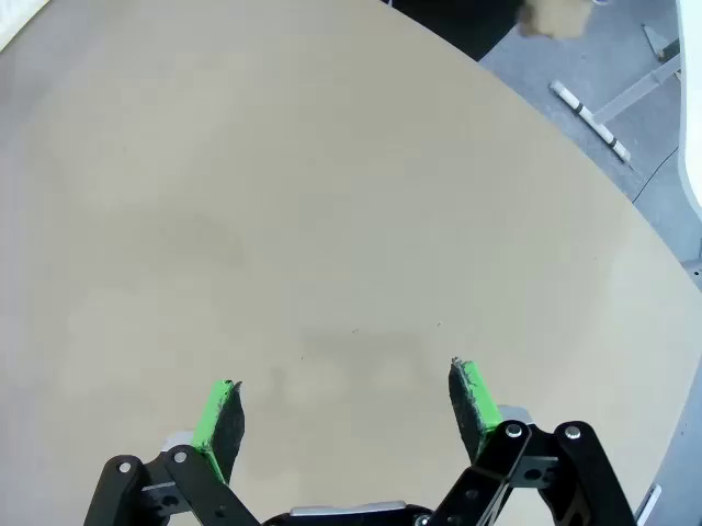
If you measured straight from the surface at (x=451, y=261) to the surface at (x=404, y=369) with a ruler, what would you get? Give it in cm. About 8 cm.
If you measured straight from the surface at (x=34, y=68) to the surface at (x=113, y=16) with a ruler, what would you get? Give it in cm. About 11 cm.
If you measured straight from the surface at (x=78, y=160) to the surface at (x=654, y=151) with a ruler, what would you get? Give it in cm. About 171 cm.
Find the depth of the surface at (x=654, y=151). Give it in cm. About 115 cm.
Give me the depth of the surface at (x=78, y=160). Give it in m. About 0.28 m.
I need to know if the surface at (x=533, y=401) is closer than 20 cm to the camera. No.
